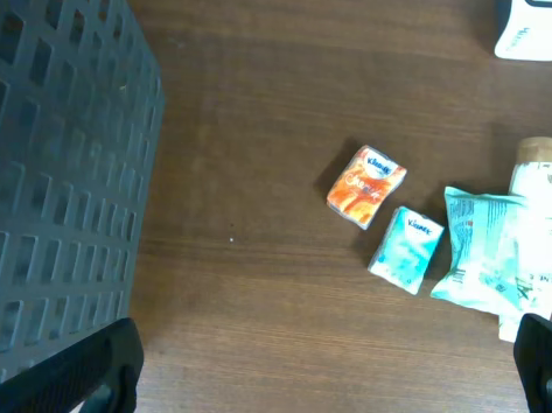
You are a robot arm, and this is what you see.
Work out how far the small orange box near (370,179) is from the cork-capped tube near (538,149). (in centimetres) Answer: 17.6
